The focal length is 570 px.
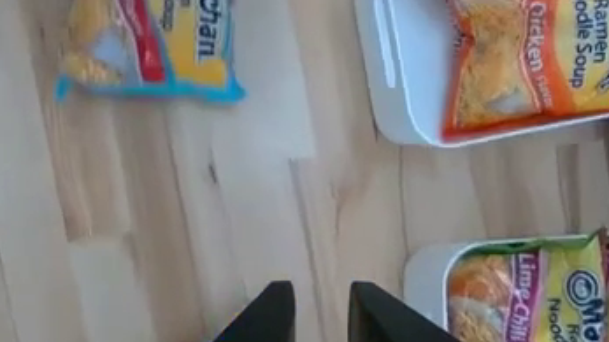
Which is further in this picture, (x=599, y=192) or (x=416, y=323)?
(x=599, y=192)

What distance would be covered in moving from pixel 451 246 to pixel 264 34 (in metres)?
0.190

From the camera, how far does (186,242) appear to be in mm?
379

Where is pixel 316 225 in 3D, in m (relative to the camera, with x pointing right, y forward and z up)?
(0.008, 0.398, -0.039)

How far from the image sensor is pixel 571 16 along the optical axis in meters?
0.346

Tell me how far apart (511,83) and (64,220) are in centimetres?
30.1

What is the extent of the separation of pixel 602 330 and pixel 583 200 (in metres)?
0.135

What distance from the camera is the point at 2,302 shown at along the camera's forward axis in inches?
13.83

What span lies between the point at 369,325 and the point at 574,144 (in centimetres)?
40.6

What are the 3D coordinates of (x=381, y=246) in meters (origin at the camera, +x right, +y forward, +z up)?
(0.054, 0.407, -0.054)

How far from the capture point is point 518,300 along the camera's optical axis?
0.353 meters

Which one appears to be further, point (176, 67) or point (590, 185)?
point (590, 185)

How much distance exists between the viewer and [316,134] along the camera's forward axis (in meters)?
0.401

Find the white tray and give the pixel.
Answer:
(406,41)

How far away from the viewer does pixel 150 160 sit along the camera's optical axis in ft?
1.237

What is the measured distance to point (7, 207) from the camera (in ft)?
1.168

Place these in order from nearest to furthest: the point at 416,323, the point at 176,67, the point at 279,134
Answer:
the point at 416,323 < the point at 176,67 < the point at 279,134

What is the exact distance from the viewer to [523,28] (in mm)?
360
